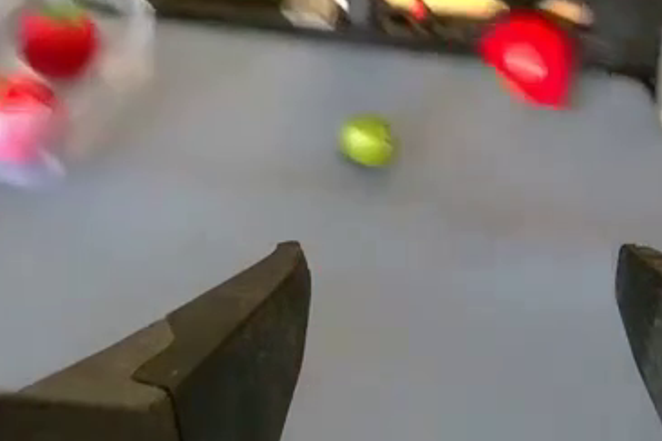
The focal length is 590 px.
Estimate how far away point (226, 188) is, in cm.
49.9
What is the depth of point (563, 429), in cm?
39.1
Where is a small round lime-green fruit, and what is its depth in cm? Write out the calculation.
Location: (366, 132)
Edges: (340, 140), (393, 140)
Size in the image = 393 - 340 = 53 px
True size ≈ 4.7 cm
Distance = focal length × true size / size in the image = 590 × 4.7 / 53 = 52.3 cm
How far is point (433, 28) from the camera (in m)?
0.719
